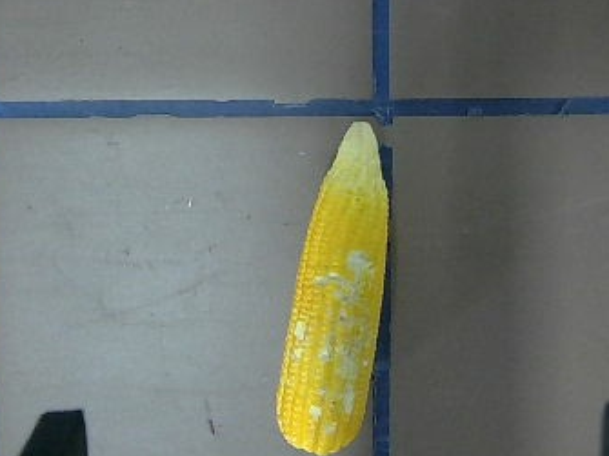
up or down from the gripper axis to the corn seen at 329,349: down
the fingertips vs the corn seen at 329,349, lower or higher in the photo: lower
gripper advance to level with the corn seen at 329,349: 28.6 centimetres
